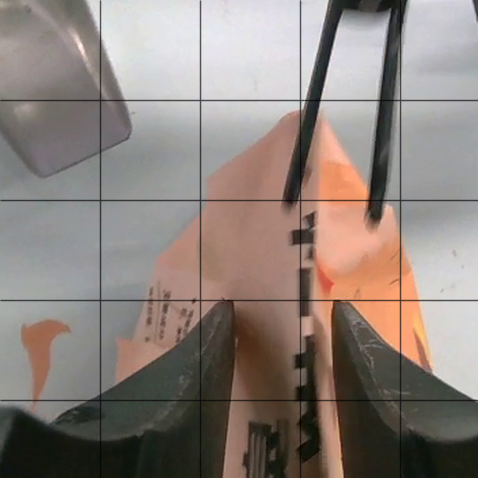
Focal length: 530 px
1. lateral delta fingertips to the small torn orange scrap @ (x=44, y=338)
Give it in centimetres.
12.3 left
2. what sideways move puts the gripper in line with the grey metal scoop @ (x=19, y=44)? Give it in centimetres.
15.0 left
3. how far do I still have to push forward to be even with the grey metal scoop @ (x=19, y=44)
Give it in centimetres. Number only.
19.7
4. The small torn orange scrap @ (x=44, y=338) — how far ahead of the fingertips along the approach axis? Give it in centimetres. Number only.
5.4
